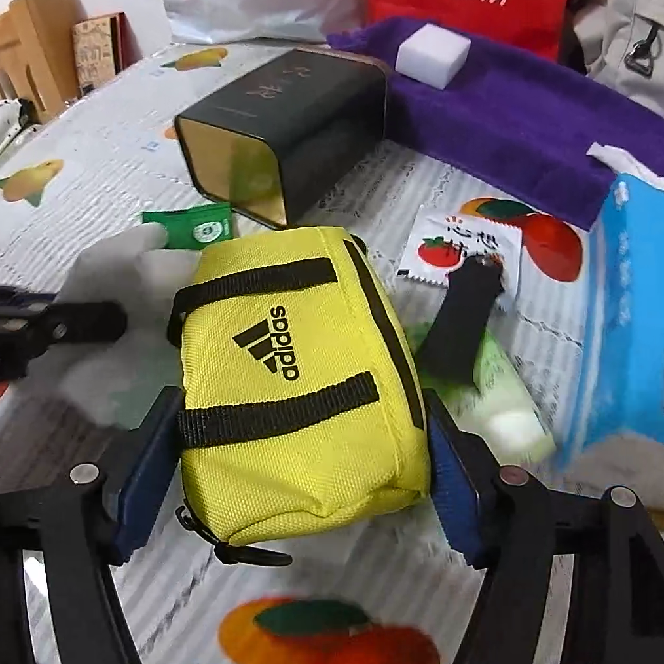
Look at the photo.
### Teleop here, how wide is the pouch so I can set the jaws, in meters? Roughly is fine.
0.07

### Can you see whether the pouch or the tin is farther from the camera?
tin

